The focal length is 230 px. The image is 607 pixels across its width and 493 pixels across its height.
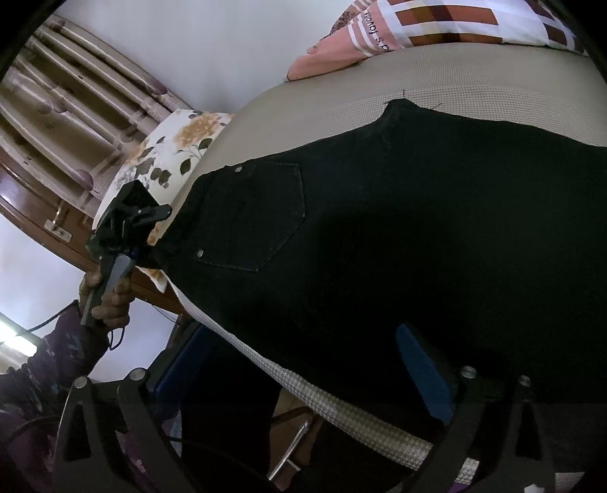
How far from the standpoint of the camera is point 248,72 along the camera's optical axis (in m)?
0.63

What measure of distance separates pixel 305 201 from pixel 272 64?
71.4 cm

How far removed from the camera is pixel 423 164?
0.443 ft

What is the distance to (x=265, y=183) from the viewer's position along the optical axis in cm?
22.7

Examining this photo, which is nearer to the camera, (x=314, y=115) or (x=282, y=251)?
(x=282, y=251)

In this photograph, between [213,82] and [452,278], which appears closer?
[452,278]

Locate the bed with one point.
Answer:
[474,80]

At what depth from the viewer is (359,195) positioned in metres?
0.16

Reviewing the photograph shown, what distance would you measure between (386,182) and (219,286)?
16.4 centimetres

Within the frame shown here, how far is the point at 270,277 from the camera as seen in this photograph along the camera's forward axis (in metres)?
0.18

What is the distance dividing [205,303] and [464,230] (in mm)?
204

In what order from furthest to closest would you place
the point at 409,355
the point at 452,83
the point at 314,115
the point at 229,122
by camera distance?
the point at 229,122, the point at 314,115, the point at 452,83, the point at 409,355

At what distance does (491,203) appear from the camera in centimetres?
9.9

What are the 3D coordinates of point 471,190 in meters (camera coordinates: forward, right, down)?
(0.109, 0.102, -0.040)

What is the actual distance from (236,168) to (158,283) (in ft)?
1.75

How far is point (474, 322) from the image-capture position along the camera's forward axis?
87mm

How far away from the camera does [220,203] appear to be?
10.18 inches

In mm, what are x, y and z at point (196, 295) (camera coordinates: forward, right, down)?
(208, -102, 36)
